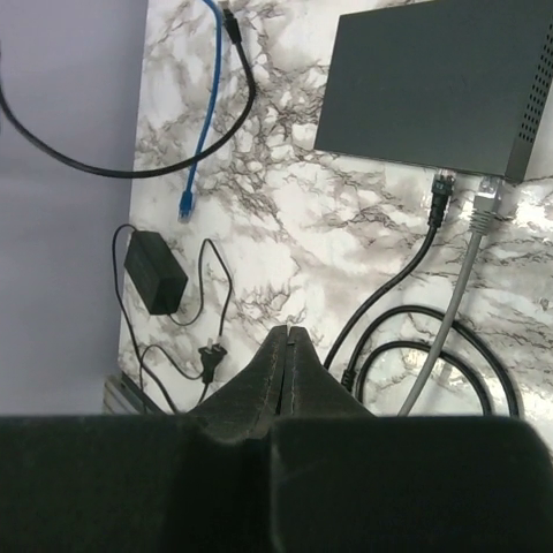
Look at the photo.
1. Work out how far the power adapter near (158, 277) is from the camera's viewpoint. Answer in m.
Close to 0.533 meters.
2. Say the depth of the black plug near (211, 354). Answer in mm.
About 481 millimeters.
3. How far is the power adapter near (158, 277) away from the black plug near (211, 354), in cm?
It comes to 12.2 centimeters.
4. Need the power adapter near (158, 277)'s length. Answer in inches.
Roughly 4.7 inches at its longest.
